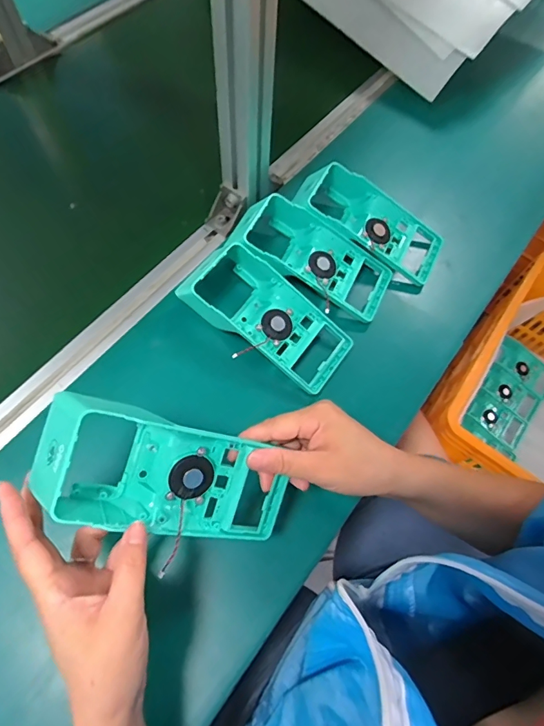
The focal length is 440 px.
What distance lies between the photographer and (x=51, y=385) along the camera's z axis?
455 mm

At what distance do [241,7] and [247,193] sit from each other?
0.191 metres

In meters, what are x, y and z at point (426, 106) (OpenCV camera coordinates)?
(0.238, -0.396, 0.676)

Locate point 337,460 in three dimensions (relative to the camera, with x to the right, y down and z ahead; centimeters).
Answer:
(5.0, 7.5, 33.8)

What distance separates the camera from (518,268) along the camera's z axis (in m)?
1.124

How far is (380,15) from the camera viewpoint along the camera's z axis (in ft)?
2.174

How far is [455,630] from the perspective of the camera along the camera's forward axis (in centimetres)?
33.3

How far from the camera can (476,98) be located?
0.698m

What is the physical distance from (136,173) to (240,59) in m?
0.535

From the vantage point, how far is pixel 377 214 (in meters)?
0.558

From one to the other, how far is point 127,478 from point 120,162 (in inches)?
27.87

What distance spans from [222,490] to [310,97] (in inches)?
27.03

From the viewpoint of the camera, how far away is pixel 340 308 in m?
0.497

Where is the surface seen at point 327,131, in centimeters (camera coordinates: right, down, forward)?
(8.1, -34.2, 64.7)

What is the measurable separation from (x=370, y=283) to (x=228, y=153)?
222mm

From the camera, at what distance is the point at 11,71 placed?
0.679 metres

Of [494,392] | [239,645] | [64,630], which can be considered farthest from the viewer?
[494,392]

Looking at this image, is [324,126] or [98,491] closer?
[98,491]

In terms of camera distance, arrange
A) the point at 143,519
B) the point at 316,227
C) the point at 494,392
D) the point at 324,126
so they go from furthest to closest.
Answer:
the point at 494,392 → the point at 324,126 → the point at 316,227 → the point at 143,519

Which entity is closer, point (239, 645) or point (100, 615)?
point (100, 615)

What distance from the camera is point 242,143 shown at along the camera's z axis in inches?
18.48

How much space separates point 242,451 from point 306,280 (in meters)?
0.225

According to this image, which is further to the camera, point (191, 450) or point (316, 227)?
point (316, 227)
